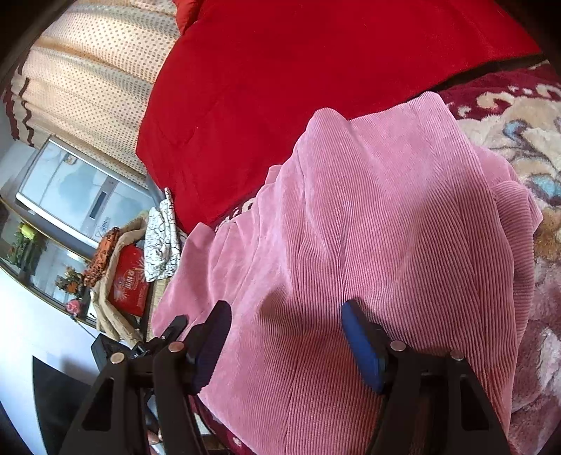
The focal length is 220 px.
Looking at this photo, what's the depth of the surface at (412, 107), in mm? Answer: 119 mm.
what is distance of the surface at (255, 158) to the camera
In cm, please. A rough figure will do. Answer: 42 cm.
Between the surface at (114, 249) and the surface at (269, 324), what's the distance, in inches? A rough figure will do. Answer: 36 in.
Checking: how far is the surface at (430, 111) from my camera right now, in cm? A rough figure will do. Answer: 10 cm.
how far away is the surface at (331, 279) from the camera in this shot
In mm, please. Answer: 124 mm.
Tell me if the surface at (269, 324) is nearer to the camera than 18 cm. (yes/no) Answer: Yes.
